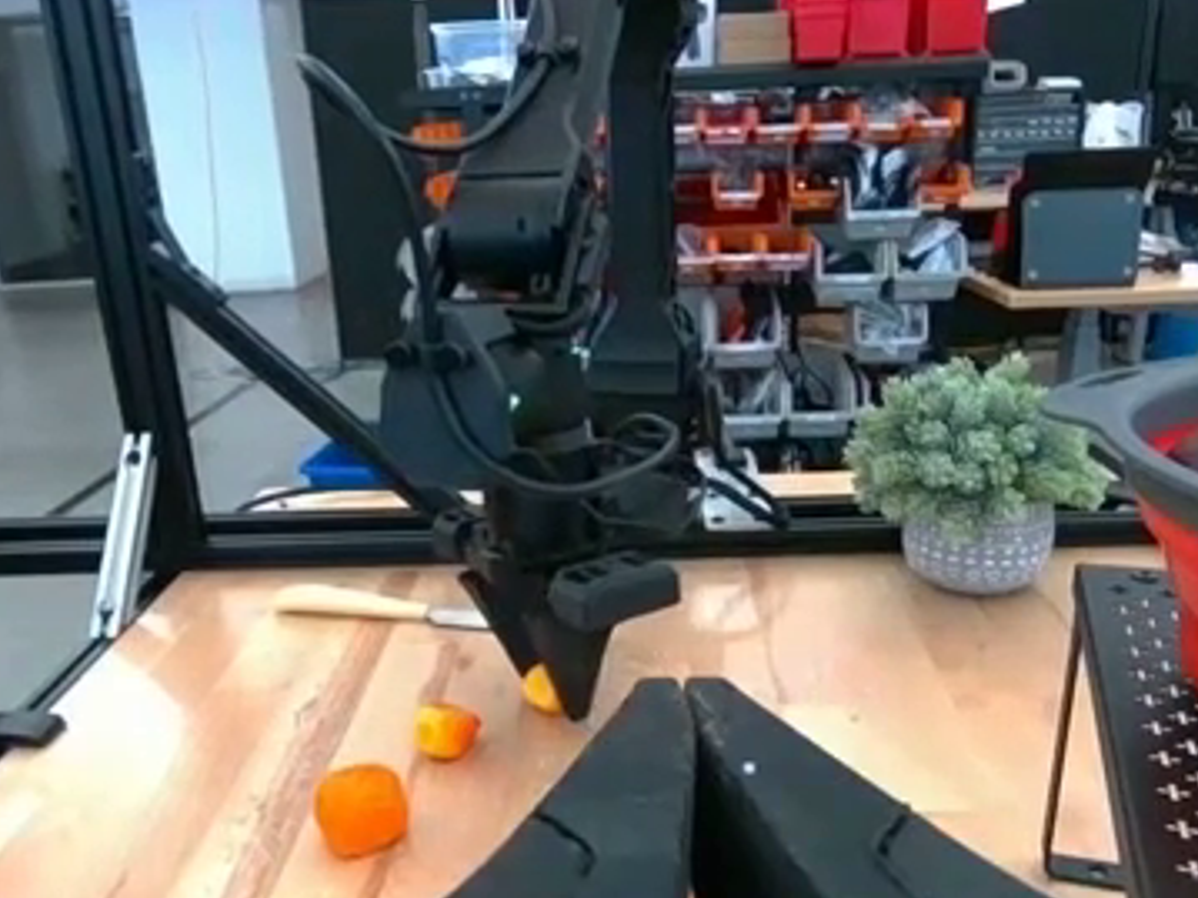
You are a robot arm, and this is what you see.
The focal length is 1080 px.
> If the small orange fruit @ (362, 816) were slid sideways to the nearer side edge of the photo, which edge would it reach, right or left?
Left
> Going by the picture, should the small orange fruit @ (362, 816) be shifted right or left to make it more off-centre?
Left
